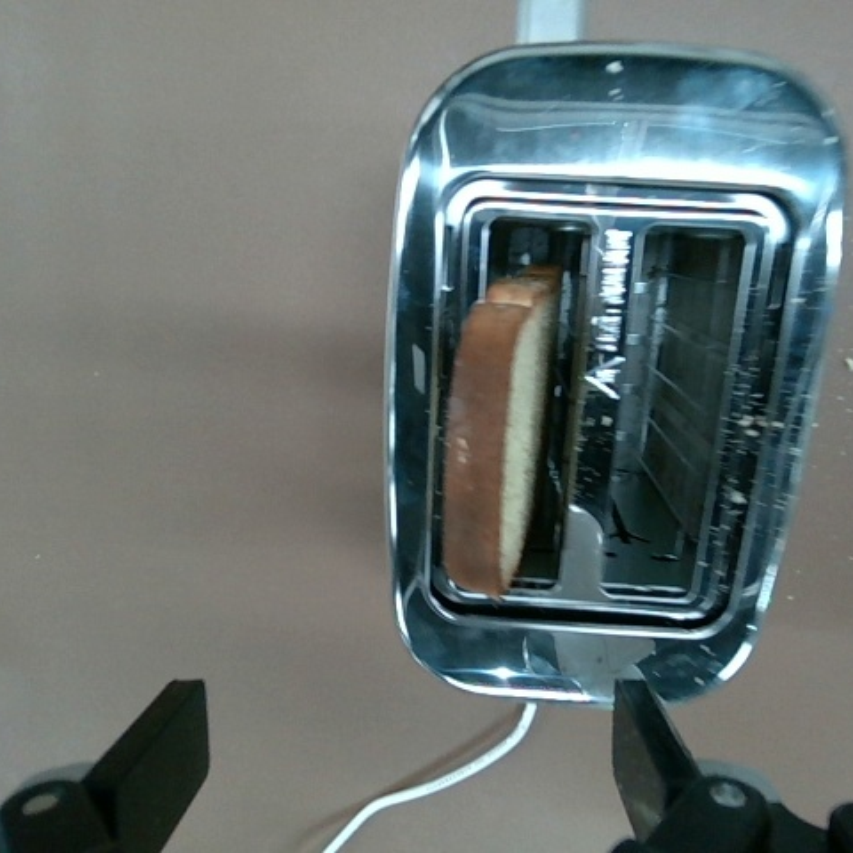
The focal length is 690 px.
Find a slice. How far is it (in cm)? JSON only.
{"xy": [498, 382], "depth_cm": 20.4}
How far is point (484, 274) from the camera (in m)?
0.23
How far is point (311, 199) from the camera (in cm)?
40.6
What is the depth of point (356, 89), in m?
0.39
